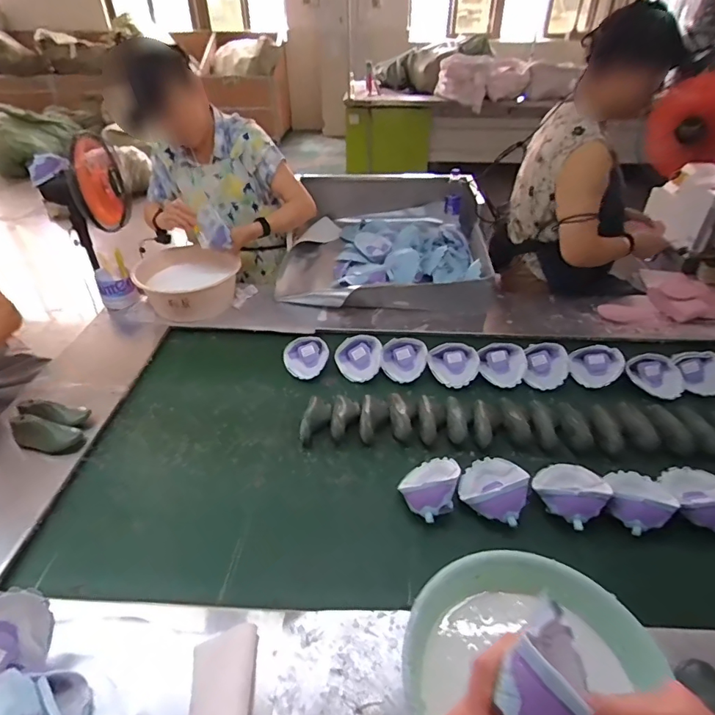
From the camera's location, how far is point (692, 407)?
1.076 meters

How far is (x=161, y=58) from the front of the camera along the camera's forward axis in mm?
1215

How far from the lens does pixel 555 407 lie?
1.068m

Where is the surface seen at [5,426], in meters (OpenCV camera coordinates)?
(-0.763, 0.150, 1.004)

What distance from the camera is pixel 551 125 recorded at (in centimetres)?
128.0

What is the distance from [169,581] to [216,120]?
1240 millimetres

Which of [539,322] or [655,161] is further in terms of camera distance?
[655,161]

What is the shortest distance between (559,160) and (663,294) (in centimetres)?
52.4

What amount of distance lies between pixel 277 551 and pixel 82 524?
0.374 metres

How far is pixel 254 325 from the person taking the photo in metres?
1.383

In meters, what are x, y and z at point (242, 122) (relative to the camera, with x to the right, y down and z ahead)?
(-0.345, -0.705, 1.392)

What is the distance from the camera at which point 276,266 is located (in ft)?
5.164

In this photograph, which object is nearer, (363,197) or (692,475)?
(692,475)

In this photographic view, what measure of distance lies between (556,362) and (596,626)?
68.1 cm

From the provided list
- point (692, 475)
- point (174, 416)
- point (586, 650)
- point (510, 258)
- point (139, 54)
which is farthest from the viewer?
point (510, 258)

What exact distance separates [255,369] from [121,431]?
34.6 cm

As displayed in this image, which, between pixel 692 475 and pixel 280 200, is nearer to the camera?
pixel 692 475

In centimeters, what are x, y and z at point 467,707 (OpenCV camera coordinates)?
(7.7, 24.5, 32.4)

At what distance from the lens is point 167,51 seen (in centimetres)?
121.3

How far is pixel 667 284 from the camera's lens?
4.599ft

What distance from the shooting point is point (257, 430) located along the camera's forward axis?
3.523 ft

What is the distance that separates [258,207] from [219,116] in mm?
275

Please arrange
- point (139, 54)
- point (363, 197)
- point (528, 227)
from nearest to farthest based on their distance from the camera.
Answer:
point (139, 54) → point (528, 227) → point (363, 197)
